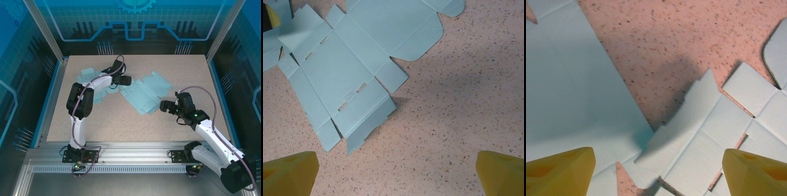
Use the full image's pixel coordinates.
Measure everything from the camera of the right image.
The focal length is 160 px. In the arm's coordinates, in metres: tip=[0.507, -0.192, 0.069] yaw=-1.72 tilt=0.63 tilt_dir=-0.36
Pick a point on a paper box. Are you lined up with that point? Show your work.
Paper box: at (709, 139)
Spot straight below the gripper: (651, 145)
Gap right in the picture ≈ 0.057 m
Gap up in the picture ≈ 0.004 m
Picture right, in the arm's axes = (cos(yaw), sin(yaw)) = (cos(-1.72), sin(-1.72)) = (-0.149, -0.989)
Picture up, in the arm's axes = (-sin(yaw), cos(yaw)) = (0.989, -0.149)
Move = gap right · picture right + gap up · picture up = 0.057 · (-0.149, -0.989) + 0.004 · (0.989, -0.149) = (-0.005, -0.057) m
Target = tip + move = (0.507, -0.192) + (-0.005, -0.057) = (0.502, -0.249) m
Distance to move = √((-0.005)² + (-0.057)²) = 0.057 m
Lined up (within 0.02 m)? 0.057 ≥ 0.02, so no
